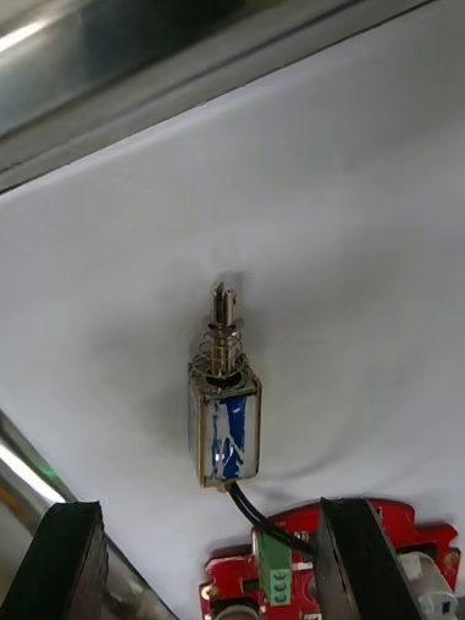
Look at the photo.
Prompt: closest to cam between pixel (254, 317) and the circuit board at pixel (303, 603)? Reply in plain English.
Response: Looks like pixel (254, 317).

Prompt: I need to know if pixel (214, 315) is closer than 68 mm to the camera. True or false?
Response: false

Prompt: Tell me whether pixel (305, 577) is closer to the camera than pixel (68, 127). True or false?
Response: false

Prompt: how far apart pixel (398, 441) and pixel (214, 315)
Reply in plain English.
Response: Looks like 75 mm.

